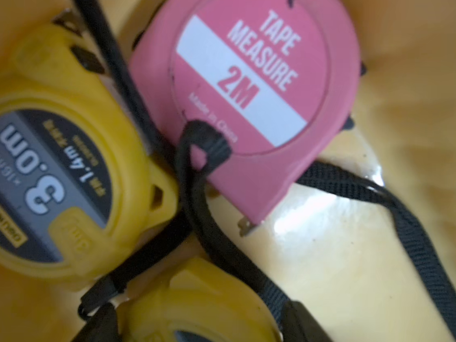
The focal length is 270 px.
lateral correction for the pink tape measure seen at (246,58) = right
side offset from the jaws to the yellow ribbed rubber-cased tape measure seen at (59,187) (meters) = 0.04 left
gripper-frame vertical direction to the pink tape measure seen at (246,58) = up
